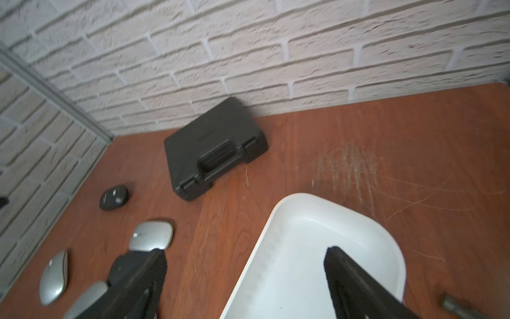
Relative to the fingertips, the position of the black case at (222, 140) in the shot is higher.
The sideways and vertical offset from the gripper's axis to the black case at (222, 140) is 59 mm to the left and 66 mm down.
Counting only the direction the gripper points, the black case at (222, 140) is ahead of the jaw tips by 323 mm.
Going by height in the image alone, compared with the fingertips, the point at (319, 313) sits lower.
